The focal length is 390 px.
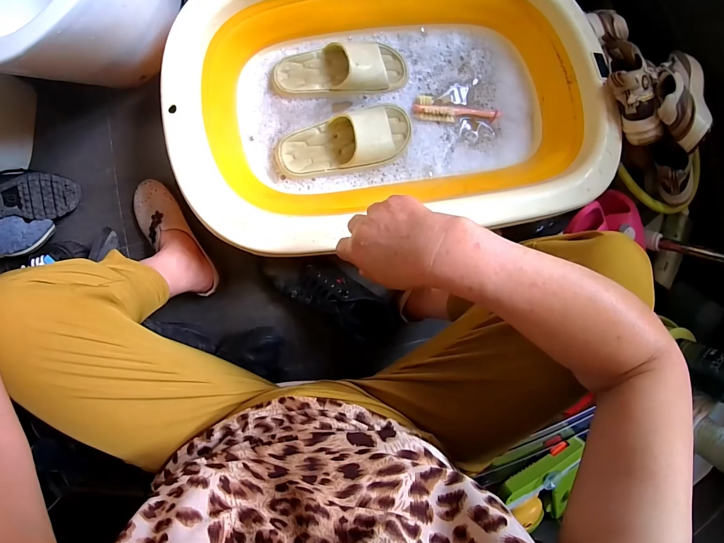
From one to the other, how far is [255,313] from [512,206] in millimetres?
484

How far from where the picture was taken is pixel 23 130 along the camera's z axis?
1.940ft

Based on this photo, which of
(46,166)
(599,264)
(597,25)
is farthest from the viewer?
(46,166)

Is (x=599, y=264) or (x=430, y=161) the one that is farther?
(x=430, y=161)

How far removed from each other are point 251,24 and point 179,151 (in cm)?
26.4

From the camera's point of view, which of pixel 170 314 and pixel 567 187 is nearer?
pixel 567 187

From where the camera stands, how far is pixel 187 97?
50.3cm

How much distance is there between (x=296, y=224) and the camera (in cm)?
52.1

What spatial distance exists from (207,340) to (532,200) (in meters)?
0.600

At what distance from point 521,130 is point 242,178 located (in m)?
0.561

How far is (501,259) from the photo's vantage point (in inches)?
11.06

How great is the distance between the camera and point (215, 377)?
1.371 ft

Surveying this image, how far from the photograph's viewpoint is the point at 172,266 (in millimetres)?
549

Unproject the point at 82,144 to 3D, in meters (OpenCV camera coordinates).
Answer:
(-0.583, -0.271, 0.644)

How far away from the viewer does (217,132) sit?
0.620m

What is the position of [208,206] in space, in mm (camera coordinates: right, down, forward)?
(-208, -88, 499)

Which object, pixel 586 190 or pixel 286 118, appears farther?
pixel 286 118

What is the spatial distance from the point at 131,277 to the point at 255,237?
173mm

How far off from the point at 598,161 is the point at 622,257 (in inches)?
13.35

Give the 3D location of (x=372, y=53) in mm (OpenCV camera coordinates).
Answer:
(34, -388, 627)

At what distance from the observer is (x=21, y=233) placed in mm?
557

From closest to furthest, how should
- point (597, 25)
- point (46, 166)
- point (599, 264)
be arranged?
point (599, 264) < point (597, 25) < point (46, 166)

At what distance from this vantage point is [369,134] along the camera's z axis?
24.43 inches
